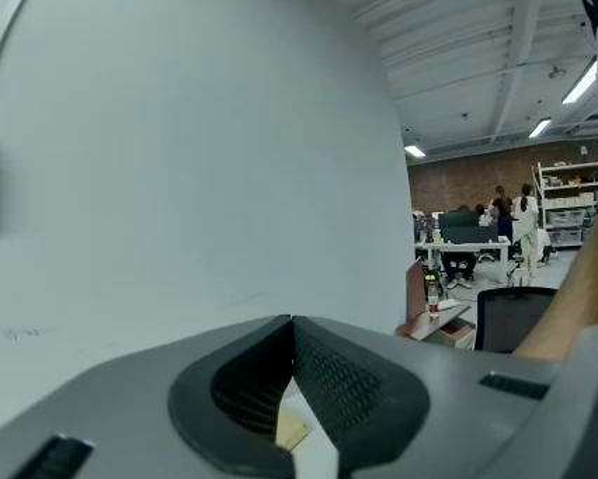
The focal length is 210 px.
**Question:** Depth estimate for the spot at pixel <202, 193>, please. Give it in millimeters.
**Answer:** 392 mm.

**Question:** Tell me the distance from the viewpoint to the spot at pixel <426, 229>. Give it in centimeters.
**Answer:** 348.3 cm.

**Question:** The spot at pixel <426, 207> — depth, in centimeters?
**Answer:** 580.2 cm.

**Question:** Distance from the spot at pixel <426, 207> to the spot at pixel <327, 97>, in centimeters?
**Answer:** 629.0 cm.

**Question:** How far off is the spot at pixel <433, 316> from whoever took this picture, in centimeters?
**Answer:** 129.8 cm.

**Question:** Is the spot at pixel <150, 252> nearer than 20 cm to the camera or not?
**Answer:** No.

